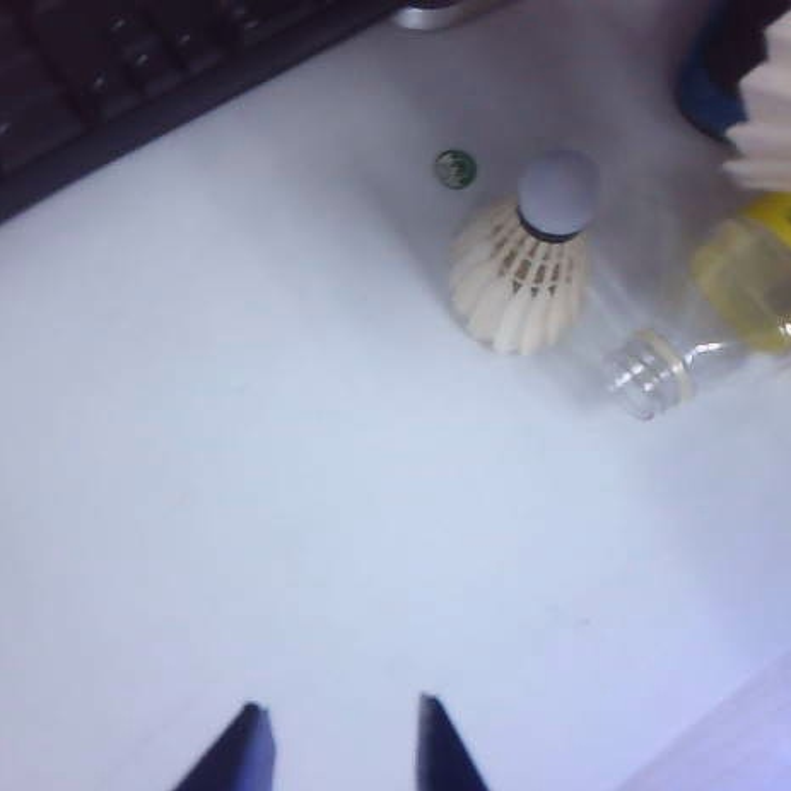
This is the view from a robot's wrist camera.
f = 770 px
Suppose the bottle at pixel (x=790, y=265) gets flicked horizontally so it crosses the whole picture before leaving. Does it go left or right? Answer: left
Does the bottle at pixel (x=790, y=265) appear somewhere other than left of the photo's centre? Answer: yes
